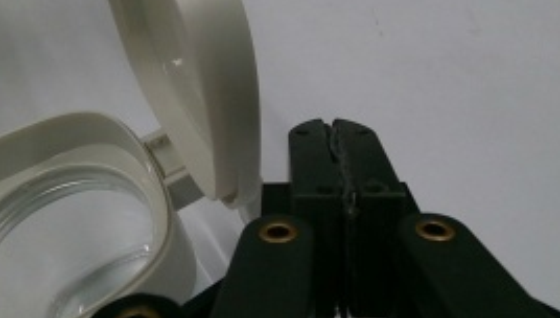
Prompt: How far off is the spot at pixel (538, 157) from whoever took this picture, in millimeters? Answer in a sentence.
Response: The camera sees the spot at pixel (538, 157) at a depth of 268 millimeters.

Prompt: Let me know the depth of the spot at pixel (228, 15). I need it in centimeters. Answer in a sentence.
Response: In this image, the depth of the spot at pixel (228, 15) is roughly 9 centimeters.

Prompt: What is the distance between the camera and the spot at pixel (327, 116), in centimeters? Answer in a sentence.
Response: The depth of the spot at pixel (327, 116) is 29 centimeters.

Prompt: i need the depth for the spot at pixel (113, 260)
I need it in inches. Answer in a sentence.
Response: Relative to the camera, the spot at pixel (113, 260) sits at a depth of 9 inches.

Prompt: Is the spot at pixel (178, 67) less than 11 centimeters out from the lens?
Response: no

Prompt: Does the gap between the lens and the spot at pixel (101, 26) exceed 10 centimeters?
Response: yes

